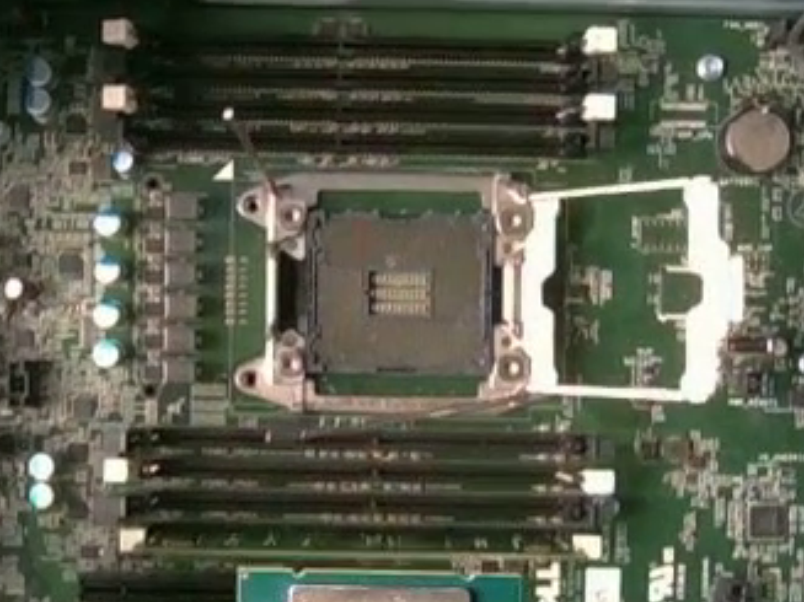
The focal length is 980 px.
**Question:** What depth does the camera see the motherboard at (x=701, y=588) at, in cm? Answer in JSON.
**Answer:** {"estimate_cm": 31.8}

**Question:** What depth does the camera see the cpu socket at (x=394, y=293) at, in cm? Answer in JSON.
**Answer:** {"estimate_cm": 31.3}

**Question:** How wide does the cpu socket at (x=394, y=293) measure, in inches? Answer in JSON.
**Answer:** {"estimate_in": 3.2}

